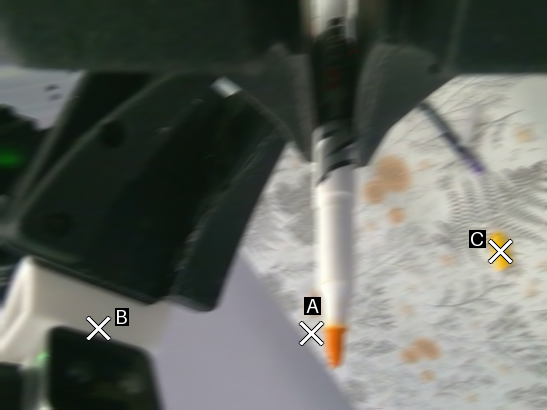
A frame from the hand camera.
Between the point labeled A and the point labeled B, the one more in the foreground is the point labeled B.
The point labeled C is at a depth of 44.9cm.
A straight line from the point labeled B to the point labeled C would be 41.4cm long.
